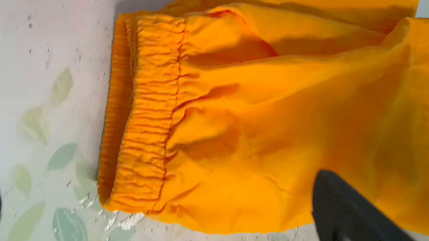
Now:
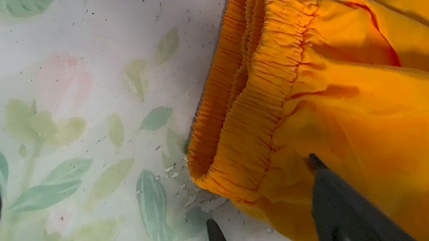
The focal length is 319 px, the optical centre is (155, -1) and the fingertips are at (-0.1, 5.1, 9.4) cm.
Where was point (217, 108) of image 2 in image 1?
[118, 132]
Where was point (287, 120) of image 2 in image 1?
[176, 129]
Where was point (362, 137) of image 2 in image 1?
[252, 124]
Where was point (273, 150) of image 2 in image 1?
[167, 160]
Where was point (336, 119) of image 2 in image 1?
[225, 115]
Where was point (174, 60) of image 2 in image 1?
[71, 98]
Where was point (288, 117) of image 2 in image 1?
[178, 126]
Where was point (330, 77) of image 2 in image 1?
[211, 81]
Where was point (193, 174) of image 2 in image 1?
[101, 200]
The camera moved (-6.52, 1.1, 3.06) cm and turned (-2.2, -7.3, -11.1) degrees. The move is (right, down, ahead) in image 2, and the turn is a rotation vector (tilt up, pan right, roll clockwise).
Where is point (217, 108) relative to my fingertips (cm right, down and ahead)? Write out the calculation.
Match in image 1: (118, 132)
Lens distortion: small
Without the rotation = (118, 132) rotated by (2.2, 7.3, 11.1) degrees = (136, 111)
Disparity in x = 136 - 217 = -81 px
Pixels from centre = 136 - 155 = -19 px
Depth = (focal length * move right - pixels from centre * move ahead) / disparity = (319 * (-6.52) - (-19) * 3.06) / (-81) = (-2079.88 - (-58.14)) / (-81) = -2021.74 / (-81) = 25.0 cm
Right of the camera: about 4.8 cm
Down from the camera: about 7.9 cm
From the fingertips = (right, down, depth) - fingertips = (4.8, 7.9, 25.0) - (-0.1, 5.1, 9.4) = (4.9, 2.8, 15.6) cm
Between the fingers? no
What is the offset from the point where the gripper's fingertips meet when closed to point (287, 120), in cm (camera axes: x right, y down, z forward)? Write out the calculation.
Match in image 1: (176, 129)
Lens distortion: small
Without the rotation = (176, 129) rotated by (2.2, 7.3, 11.1) degrees = (192, 122)
Disparity in x = 192 - 287 = -95 px
Pixels from centre = 192 - 155 = 37 px
Depth = (focal length * move right - pixels from centre * move ahead) / disparity = (319 * (-6.52) - 37 * 3.06) / (-95) = (-2079.88 - 113.22) / (-95) = -2193.1 / (-95) = 23.1 cm
Right of the camera: about 9.5 cm
Down from the camera: about 8.1 cm
From the fingertips = (right, down, depth) - fingertips = (9.5, 8.1, 23.1) - (-0.1, 5.1, 9.4) = (9.6, 3.0, 13.7) cm
Between the fingers? no
